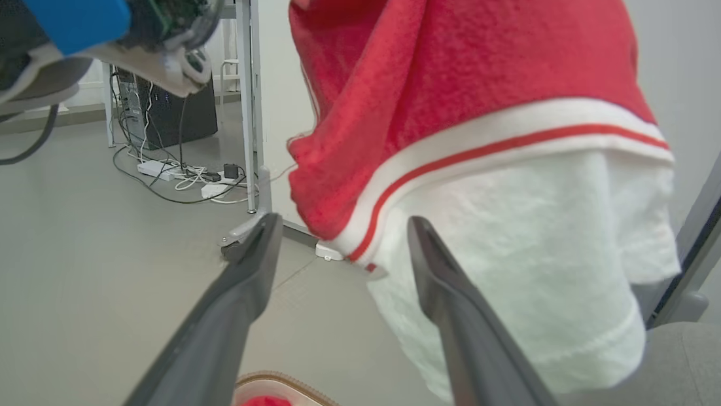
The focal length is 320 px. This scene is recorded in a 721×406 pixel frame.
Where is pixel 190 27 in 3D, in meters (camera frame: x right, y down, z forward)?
(-0.045, -0.046, 0.081)

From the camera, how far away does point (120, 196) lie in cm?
124.2

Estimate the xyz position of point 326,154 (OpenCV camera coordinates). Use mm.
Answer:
(-11, -14, 95)

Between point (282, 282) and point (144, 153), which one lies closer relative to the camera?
point (282, 282)

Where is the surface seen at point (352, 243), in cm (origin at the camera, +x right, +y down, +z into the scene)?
(-0.3, 1.4, 10.7)

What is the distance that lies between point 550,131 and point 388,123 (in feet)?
0.16

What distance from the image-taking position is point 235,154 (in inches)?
74.17

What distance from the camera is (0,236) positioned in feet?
3.07

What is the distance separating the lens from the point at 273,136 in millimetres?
926

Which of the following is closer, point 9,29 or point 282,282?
point 9,29

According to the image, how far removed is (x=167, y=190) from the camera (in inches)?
52.28

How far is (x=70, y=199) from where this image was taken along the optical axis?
1189 mm

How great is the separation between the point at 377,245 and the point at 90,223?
133.1 cm

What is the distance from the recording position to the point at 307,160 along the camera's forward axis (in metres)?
0.10

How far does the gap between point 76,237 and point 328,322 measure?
888mm

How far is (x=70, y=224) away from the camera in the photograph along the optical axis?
103.1 cm

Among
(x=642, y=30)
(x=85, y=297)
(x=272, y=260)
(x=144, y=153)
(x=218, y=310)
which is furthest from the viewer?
(x=144, y=153)

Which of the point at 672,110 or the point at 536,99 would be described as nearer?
the point at 536,99

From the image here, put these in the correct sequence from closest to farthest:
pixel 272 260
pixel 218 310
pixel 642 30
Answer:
pixel 218 310, pixel 272 260, pixel 642 30

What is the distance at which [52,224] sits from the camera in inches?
40.20

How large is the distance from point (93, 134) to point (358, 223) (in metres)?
2.62

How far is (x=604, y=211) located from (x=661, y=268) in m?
0.05

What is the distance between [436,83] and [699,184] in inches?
26.55
